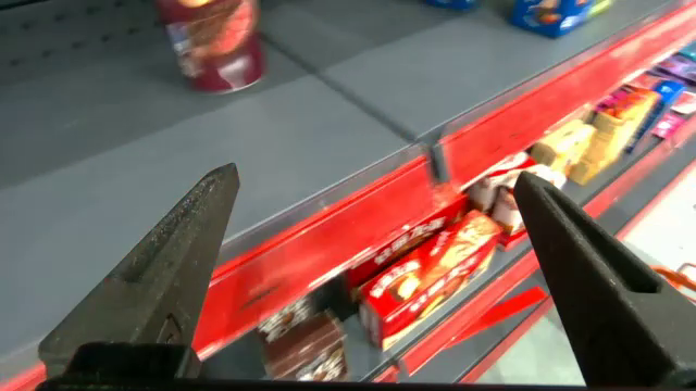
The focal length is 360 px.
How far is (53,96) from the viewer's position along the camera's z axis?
0.289 m

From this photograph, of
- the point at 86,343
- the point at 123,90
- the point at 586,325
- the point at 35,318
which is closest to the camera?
the point at 86,343

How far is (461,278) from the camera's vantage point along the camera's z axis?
1.863 feet

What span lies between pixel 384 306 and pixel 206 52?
0.377 metres

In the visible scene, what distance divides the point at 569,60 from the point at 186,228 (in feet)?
1.097

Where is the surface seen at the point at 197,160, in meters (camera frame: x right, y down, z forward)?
(-0.095, -0.026, 0.229)

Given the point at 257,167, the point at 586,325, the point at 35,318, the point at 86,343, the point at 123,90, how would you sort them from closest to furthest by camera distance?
the point at 86,343 → the point at 586,325 → the point at 35,318 → the point at 257,167 → the point at 123,90

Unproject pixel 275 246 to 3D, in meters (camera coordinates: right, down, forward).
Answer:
(-0.037, 0.025, 0.191)

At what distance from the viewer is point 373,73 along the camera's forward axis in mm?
287

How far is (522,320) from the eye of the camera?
0.936 metres

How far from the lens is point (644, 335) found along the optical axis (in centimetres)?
6.9

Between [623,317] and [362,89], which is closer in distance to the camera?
[623,317]

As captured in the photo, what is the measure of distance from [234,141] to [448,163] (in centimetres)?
14.8

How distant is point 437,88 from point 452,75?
0.082 ft

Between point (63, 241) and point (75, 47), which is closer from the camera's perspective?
point (63, 241)

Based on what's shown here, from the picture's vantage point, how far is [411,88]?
271 mm

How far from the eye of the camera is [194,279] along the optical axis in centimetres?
9.2

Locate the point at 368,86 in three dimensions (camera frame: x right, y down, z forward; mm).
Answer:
(18, -88, 274)

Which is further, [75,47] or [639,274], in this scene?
[75,47]

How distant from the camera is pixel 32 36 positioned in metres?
0.297

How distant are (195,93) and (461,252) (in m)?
0.423

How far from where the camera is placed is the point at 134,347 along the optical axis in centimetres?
6.5

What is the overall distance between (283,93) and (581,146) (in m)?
0.597
